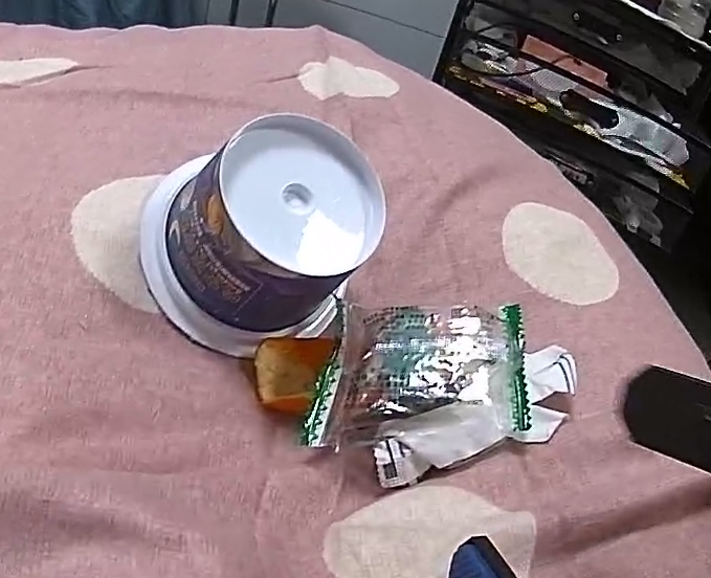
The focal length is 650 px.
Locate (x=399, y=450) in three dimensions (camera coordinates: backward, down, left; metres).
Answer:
(-0.213, 0.054, -0.016)

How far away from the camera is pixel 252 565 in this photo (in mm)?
154

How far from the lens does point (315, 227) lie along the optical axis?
22.7 centimetres

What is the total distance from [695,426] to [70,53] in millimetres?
391

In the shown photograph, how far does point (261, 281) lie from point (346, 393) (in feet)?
0.162

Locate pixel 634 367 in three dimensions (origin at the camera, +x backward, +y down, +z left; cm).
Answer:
(-25.8, 2.9, -12.1)

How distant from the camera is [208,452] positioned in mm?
206

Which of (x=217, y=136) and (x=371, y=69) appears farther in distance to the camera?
(x=371, y=69)

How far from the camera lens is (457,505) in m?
0.200

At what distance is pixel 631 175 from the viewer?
70.5cm

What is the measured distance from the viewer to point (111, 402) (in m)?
0.196

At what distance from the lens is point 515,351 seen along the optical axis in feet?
0.755

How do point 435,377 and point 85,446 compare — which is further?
point 435,377

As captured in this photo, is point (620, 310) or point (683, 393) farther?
point (620, 310)

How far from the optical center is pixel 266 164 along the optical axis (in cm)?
22.8

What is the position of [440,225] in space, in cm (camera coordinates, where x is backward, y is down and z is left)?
(-30.5, -3.0, -4.1)

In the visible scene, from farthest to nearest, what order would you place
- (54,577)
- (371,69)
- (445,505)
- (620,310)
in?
(371,69), (620,310), (445,505), (54,577)

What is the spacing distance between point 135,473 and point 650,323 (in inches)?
9.43

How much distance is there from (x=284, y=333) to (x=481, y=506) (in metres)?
0.106

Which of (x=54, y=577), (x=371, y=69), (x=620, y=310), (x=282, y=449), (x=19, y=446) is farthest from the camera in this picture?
(x=371, y=69)

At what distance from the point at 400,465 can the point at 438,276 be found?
0.105 meters

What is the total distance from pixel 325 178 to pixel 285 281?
0.045m

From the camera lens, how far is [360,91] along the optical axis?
0.374 m
